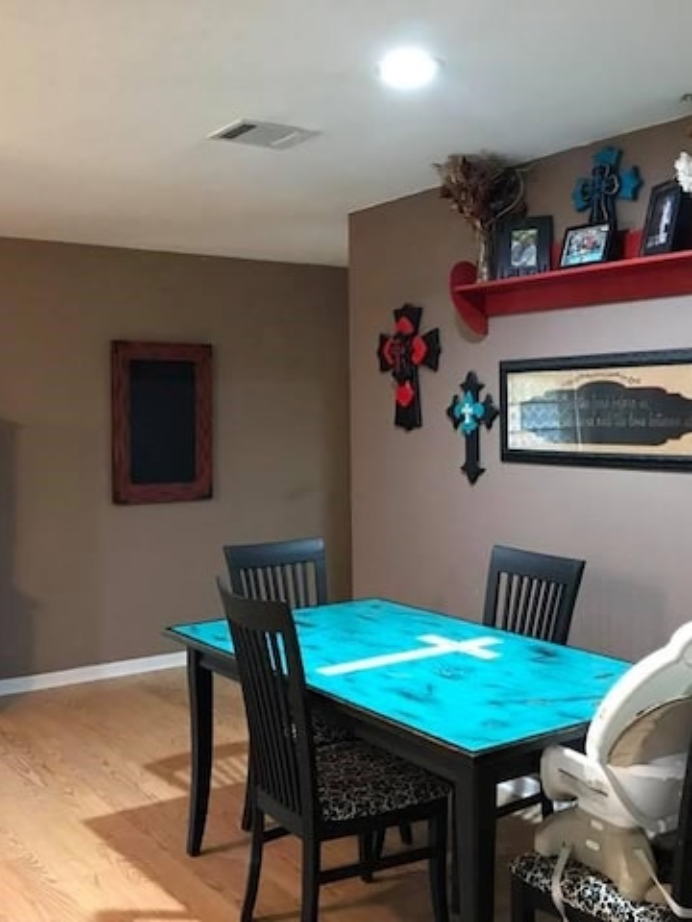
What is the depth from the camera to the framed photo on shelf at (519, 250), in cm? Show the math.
Edge pixels: (523, 216), (523, 276)
Physical size across the line of sight: about 20.9 cm
Size in pixels = 276 - 216 = 60 px
Focal length: about 1020 px
Depth = focal length * physical size / size in pixels = 1020 * 20.9 / 60 = 355.3 cm
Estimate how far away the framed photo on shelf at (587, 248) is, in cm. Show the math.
Edge pixels: (561, 245), (613, 245)
Physical size across the line of sight: about 16.9 cm
Size in pixels = 613 - 561 = 52 px
Depth = focal length * physical size / size in pixels = 1020 * 16.9 / 52 = 331.5 cm
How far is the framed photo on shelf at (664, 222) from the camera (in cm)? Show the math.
Edge pixels: (672, 179), (656, 254)
Physical size across the line of sight: about 23.0 cm
Size in pixels = sqrt((672 - 656)^2 + (254 - 179)^2) = 77 px
Depth = focal length * physical size / size in pixels = 1020 * 23.0 / 77 = 304.7 cm
